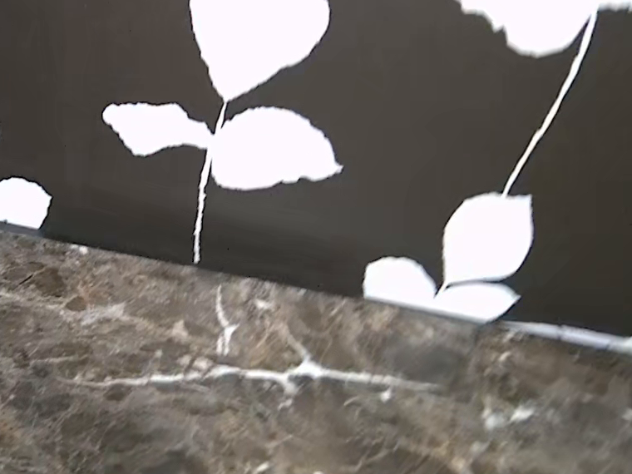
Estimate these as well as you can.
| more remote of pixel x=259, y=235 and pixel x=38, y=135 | Pixel x=259, y=235 |
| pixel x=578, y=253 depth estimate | 22.3 inches |
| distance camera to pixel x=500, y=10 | 17.1 inches |
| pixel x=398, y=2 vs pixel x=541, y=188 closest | Pixel x=398, y=2 |
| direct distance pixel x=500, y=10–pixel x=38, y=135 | 14.0 inches |
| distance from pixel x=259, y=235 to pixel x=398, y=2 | 8.2 inches |
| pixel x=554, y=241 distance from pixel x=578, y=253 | 1.0 inches |
